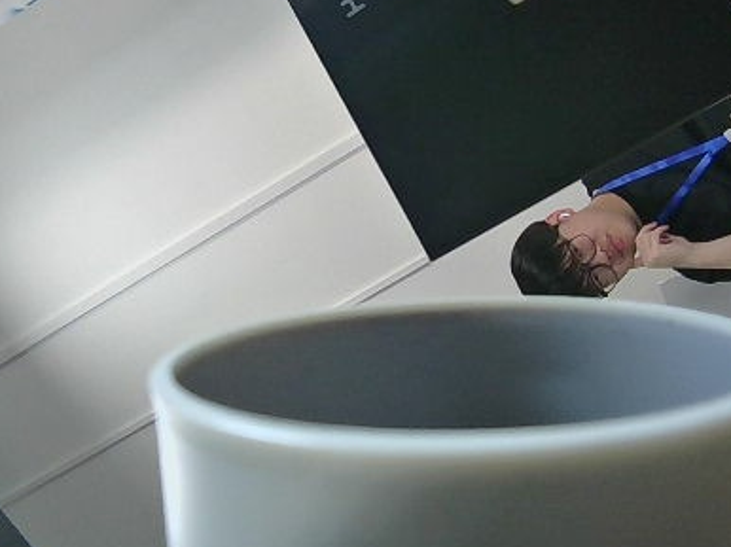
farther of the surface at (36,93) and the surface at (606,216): The surface at (36,93)
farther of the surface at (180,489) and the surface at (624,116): The surface at (624,116)
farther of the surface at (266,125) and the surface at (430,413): The surface at (266,125)
